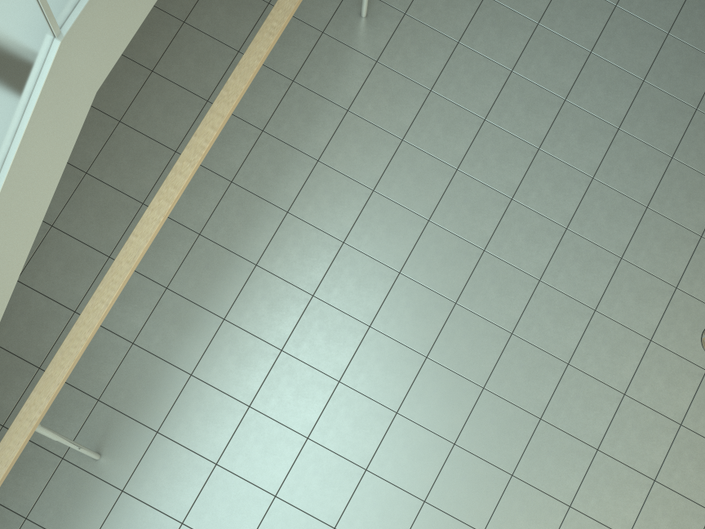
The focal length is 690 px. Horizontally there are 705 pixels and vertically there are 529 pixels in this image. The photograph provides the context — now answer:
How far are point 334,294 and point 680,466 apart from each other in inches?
76.2

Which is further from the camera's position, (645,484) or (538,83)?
(538,83)

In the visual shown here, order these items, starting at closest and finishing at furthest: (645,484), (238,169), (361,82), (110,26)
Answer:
(110,26)
(645,484)
(238,169)
(361,82)

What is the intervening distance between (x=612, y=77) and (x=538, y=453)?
2.10 metres

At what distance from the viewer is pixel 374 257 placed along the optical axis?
3.67m

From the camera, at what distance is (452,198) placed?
3830 millimetres

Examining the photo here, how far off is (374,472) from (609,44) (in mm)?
2670

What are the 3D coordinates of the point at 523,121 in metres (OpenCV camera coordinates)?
(0.90, -0.71, 4.03)

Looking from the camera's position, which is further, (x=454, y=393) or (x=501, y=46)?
(x=501, y=46)

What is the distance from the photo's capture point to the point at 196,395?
3.32 meters

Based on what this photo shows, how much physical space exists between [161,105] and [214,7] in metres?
0.62

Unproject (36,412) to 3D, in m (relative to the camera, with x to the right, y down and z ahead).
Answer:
(-1.12, 0.51, 2.40)

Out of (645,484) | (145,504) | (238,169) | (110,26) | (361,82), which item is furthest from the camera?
(361,82)

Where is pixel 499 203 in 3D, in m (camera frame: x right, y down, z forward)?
(0.76, -0.29, 3.84)

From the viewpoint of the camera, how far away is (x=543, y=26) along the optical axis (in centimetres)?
427

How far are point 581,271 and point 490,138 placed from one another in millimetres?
849

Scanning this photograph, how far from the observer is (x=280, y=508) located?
3.12 meters

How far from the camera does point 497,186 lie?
3.88 metres

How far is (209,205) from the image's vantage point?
3720mm

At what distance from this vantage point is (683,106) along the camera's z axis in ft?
13.6

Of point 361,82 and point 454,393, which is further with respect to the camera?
point 361,82

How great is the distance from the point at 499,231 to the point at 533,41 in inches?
43.4

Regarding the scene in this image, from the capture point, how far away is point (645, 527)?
10.5ft
